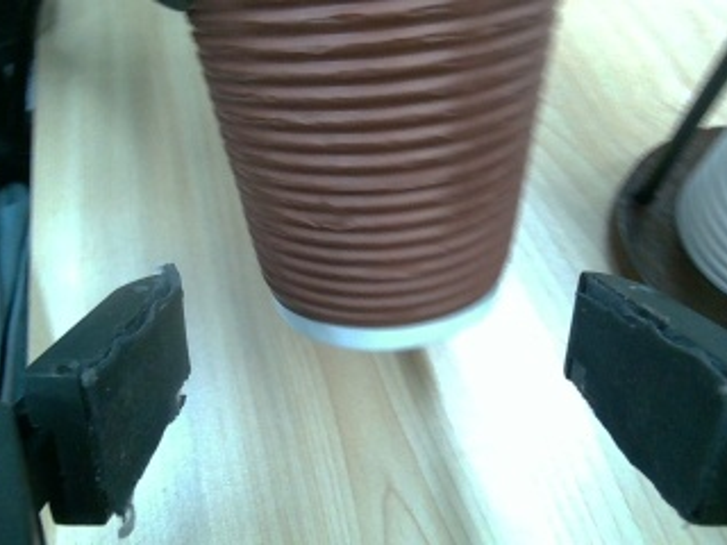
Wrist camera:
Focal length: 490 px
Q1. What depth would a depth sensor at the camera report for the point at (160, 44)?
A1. 282 millimetres

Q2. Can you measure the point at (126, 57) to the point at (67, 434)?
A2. 279 millimetres

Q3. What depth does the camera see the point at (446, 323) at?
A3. 110 millimetres

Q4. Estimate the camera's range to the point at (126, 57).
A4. 278 millimetres

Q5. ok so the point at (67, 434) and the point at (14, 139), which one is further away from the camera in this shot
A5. the point at (14, 139)

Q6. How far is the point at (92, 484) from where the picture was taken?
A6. 64 millimetres

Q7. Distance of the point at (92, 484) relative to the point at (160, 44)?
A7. 284 millimetres

